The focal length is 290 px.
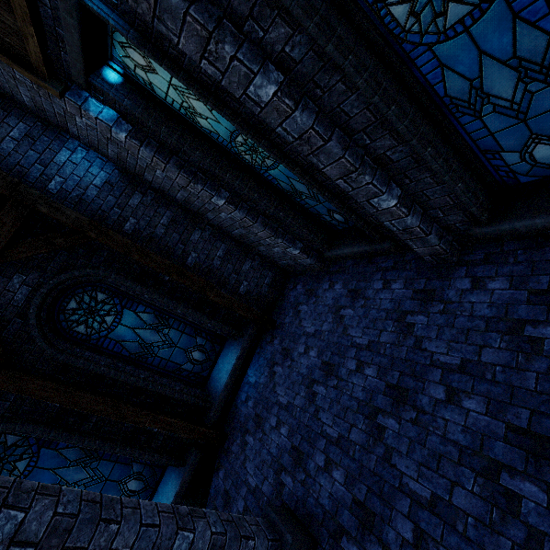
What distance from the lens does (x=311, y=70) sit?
2767 millimetres

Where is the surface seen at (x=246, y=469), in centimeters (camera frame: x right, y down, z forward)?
(-54, 378, 585)

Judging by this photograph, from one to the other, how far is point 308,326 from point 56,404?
16.7 feet

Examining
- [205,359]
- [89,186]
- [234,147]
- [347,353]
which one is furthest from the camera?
[205,359]

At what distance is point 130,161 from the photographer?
590 cm

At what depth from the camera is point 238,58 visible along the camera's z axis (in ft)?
8.80

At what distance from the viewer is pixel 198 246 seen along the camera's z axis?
282 inches

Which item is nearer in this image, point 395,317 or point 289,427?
point 395,317

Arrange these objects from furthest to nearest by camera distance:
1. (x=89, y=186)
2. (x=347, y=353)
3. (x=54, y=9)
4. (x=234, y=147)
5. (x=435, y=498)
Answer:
(x=89, y=186) → (x=347, y=353) → (x=234, y=147) → (x=54, y=9) → (x=435, y=498)

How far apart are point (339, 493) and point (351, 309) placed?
2.84 m

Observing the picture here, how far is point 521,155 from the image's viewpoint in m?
2.93

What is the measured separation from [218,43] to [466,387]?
4431 millimetres

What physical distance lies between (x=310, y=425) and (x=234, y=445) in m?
2.43

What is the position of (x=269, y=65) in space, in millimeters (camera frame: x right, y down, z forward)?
(-58, -2044, 2820)

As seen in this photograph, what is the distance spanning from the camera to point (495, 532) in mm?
2687

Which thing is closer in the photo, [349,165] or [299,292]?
[349,165]

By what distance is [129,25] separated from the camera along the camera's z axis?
3.13 meters

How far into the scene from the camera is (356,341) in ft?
16.8

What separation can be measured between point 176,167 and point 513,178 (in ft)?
16.4

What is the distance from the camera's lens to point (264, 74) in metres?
2.79

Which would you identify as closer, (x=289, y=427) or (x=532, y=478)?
(x=532, y=478)

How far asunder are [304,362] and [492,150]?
458 cm

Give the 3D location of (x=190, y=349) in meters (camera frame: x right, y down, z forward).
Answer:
(-2.08, 1.85, 7.39)
